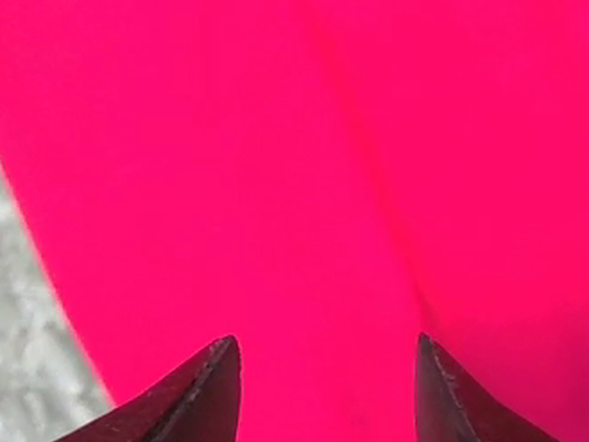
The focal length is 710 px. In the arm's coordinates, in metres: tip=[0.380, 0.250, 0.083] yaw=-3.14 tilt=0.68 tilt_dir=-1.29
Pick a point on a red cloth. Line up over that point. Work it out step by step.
Red cloth: at (555, 110)
Going straight down, the gripper lands at: (380, 281)
Offset right in the picture: about 0.048 m
Offset up in the picture: about 0.050 m
Picture right, in the arm's axes = (cos(yaw), sin(yaw)) = (cos(-3.14), sin(-3.14)) = (-1.000, -0.002)
Picture up, in the arm's axes = (-sin(yaw), cos(yaw)) = (0.002, -1.000)
Move = offset right * picture right + offset up * picture up = 0.048 * (-1.000, -0.002) + 0.050 * (0.002, -1.000) = (-0.048, -0.050) m
Goal = tip + move = (0.380, 0.250) + (-0.048, -0.050) = (0.332, 0.200) m
Distance to move = sqrt((-0.048)^2 + (-0.050)^2) = 0.069 m
Lined up before moving (within 0.02 m)? 0.069 >= 0.02, so no
